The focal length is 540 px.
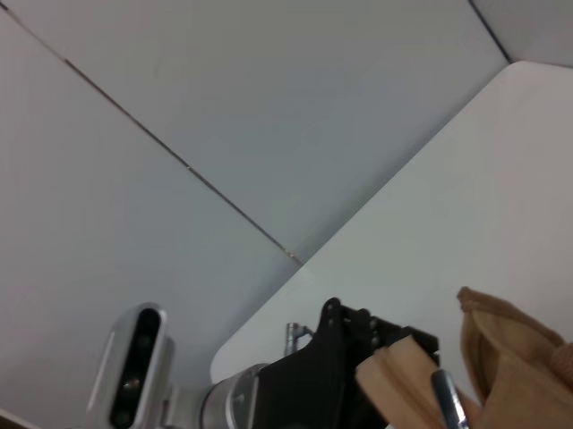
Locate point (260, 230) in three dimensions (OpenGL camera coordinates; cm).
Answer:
(-4.5, -2.0, -76.2)

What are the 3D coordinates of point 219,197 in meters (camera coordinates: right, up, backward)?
(-0.098, 0.024, -0.727)

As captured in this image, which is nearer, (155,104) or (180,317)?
(155,104)

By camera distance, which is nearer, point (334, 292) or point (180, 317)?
point (334, 292)

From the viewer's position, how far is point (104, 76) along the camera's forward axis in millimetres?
632

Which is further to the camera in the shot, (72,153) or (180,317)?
(180,317)

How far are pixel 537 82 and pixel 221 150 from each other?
15.72 inches

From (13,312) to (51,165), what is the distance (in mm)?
210

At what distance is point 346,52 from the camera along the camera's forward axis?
27.10 inches

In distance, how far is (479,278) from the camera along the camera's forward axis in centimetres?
53.1

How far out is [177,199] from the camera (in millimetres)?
711

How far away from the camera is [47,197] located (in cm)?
66.9

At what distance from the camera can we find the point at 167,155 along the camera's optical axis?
0.686 m

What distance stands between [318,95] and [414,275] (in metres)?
0.266

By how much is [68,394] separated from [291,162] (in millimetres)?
461

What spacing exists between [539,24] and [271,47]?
30.9 cm

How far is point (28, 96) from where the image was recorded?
62.0 centimetres

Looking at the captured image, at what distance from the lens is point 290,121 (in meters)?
0.708

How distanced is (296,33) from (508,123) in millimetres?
277

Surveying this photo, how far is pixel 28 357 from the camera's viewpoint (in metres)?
0.745

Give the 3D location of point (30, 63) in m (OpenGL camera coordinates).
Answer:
(-0.291, 0.169, -0.608)
